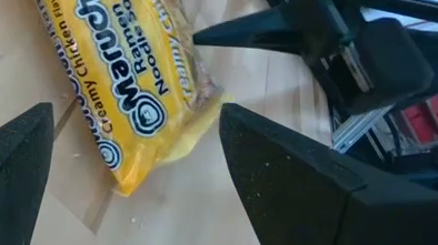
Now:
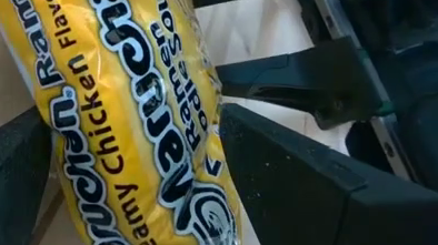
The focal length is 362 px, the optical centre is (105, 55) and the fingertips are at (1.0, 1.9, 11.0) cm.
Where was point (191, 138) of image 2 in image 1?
[138, 67]
